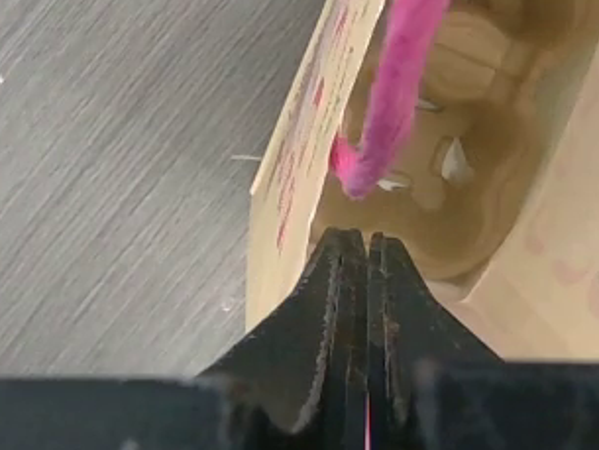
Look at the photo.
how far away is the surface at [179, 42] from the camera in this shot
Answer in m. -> 0.372 metres
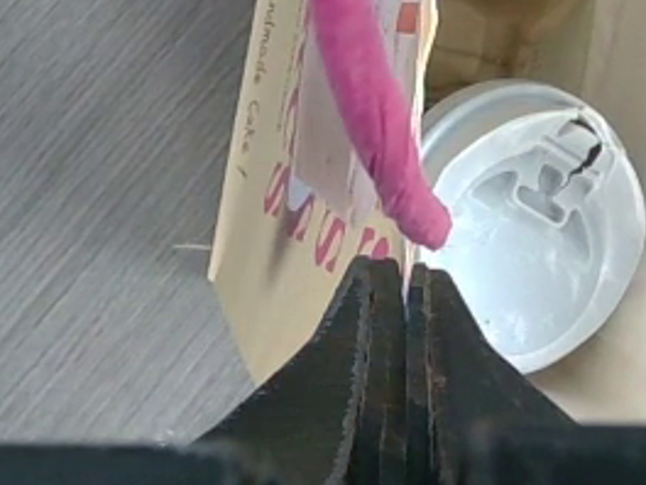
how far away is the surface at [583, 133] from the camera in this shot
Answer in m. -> 0.277 metres
